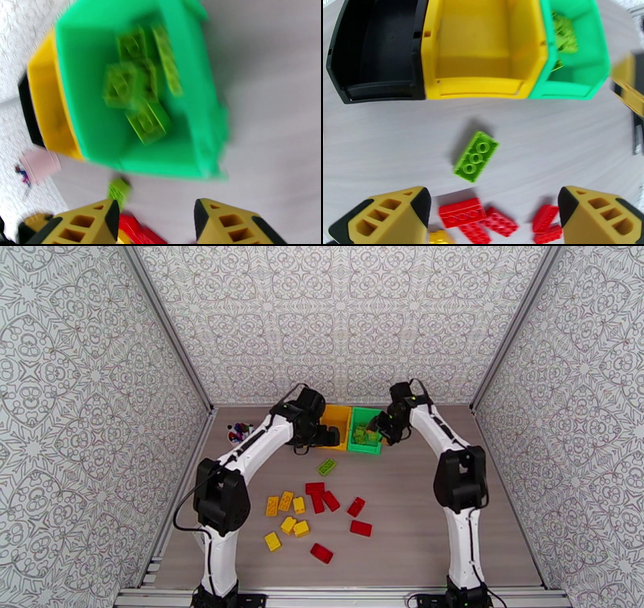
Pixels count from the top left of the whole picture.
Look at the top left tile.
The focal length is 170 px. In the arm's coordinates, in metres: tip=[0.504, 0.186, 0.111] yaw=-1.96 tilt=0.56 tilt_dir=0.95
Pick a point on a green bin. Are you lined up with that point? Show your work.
Green bin: at (80, 100)
Going straight down, the gripper lands at: (194, 167)
Error right in the picture ≈ -0.098 m
Error up in the picture ≈ 0.049 m
Picture right, in the arm's axes = (cos(yaw), sin(yaw)) = (cos(-1.96), sin(-1.96)) = (-0.379, -0.925)
Picture up, in the arm's axes = (-sin(yaw), cos(yaw)) = (0.925, -0.379)
Move = error right * picture right + error up * picture up = -0.098 * (-0.379, -0.925) + 0.049 * (0.925, -0.379) = (0.082, 0.072) m
New position = tip + move = (0.504, 0.186) + (0.082, 0.072) = (0.586, 0.258) m
Distance to move = sqrt(0.082^2 + 0.072^2) = 0.109 m
Lined up (within 0.02 m)? 0.109 >= 0.02, so no
